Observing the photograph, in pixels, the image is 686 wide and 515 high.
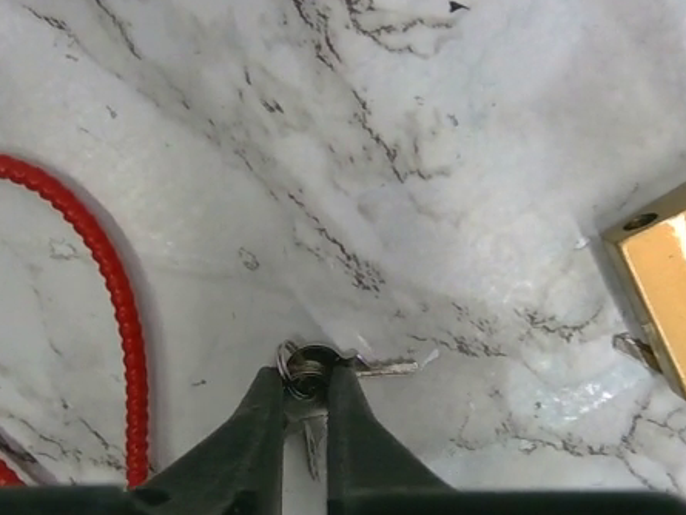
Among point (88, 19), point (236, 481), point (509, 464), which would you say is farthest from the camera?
point (509, 464)

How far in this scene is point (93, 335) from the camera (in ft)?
0.484

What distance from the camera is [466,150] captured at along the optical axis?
0.142 meters

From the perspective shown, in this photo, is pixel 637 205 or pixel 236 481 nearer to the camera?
pixel 236 481

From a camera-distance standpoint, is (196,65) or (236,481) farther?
(196,65)

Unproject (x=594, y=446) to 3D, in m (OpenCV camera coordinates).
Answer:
(0.067, 0.050, 0.157)

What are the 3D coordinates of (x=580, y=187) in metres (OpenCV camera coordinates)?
(0.056, -0.016, 0.145)

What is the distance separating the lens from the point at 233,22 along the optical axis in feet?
0.447

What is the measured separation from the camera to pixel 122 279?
0.142m

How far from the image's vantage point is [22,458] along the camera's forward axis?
153 mm

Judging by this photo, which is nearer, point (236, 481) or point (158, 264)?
point (236, 481)

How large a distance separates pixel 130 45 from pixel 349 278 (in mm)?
72

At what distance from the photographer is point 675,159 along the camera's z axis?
0.144 m

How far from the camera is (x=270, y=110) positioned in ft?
0.458

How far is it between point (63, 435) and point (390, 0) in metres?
0.132

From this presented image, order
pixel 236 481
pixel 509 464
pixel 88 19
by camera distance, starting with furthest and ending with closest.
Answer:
pixel 509 464, pixel 88 19, pixel 236 481

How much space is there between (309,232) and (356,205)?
13 mm

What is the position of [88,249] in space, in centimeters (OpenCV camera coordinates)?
(-6.0, -0.2, 14.4)

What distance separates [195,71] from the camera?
13.8 centimetres

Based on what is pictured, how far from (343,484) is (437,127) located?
91 mm

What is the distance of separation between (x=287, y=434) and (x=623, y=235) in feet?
0.308

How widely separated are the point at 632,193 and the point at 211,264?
4.01 inches

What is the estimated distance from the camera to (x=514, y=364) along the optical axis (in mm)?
152
